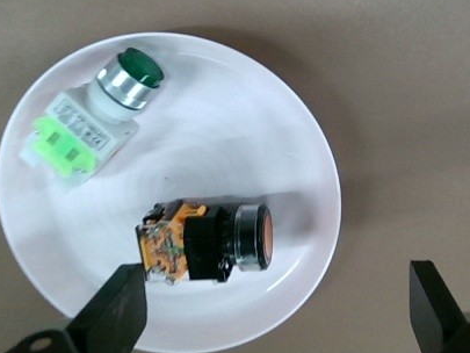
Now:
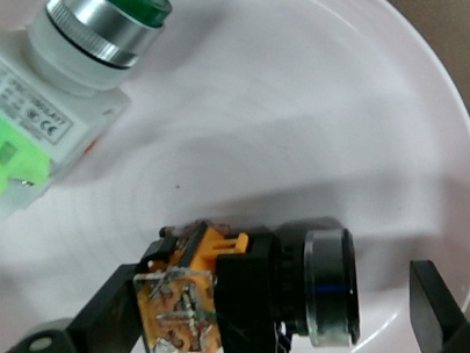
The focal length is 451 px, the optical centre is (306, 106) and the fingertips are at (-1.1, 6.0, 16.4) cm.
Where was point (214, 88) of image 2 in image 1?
[189, 120]
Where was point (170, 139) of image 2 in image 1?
[162, 150]
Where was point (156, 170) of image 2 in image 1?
[153, 167]
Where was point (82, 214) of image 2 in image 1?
[108, 194]
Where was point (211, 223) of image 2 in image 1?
[185, 201]
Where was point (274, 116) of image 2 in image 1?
[223, 137]
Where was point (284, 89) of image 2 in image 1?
[230, 122]
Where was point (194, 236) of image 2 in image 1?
[174, 207]
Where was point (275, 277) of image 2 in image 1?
[219, 229]
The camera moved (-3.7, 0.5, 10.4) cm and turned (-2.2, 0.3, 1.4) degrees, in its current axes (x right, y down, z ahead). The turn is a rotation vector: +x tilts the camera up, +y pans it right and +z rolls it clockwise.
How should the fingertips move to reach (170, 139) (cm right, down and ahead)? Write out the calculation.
In image 1: (162, 150)
Lens distortion: small
Corrected for the turn = (162, 150) rotated by (2.2, -0.3, -1.4) degrees = (161, 136)
Disparity in x = 161 - 170 = -9 px, too small to triangulate
Estimated depth: about 15.0 cm
Right of the camera = (x - centre x) * depth / focal length = (170 - 306) * 15.0 / 451 = -4.5 cm
Down from the camera = (y - centre y) * depth / focal length = (139 - 106) * 15.0 / 451 = 1.1 cm
Offset = (right, down, depth) - fingertips = (-4.5, 1.1, 15.0) - (-1.1, 6.0, 16.4) = (-3.4, -4.9, -1.4) cm
Is that point where the fingertips would close? no
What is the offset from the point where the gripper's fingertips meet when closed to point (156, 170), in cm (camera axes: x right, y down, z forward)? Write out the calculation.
In image 1: (153, 167)
Lens distortion: small
Corrected for the turn = (153, 167) rotated by (2.2, -0.3, -1.4) degrees = (152, 153)
Disparity in y = 153 - 170 = -17 px
Pixels from centre = 153 - 106 = 47 px
Depth = (focal length * move down - pixels from centre * move ahead) / disparity = (451 * 0.5 - 47 * 10.4) / (-17) = (225.5 - 488.8) / (-17) = -263.3 / (-17) = 15.5 cm
Right of the camera = (x - centre x) * depth / focal length = (156 - 306) * 15.5 / 451 = -5.2 cm
Down from the camera = (y - centre y) * depth / focal length = (170 - 106) * 15.5 / 451 = 2.2 cm
Offset = (right, down, depth) - fingertips = (-5.2, 2.2, 15.5) - (-1.1, 6.0, 16.4) = (-4.1, -3.8, -0.9) cm
Is that point where the fingertips would close? no
